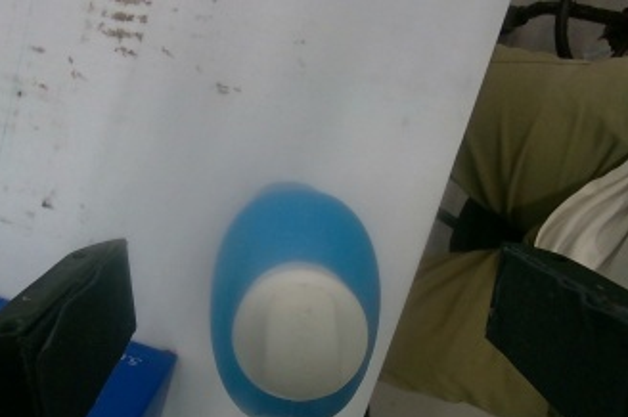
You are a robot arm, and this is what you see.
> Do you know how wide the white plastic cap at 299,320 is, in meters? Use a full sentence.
The physical width of the white plastic cap at 299,320 comes out to 0.03 meters.
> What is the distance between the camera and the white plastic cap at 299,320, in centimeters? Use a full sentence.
From the lens, the white plastic cap at 299,320 is about 10 centimeters away.
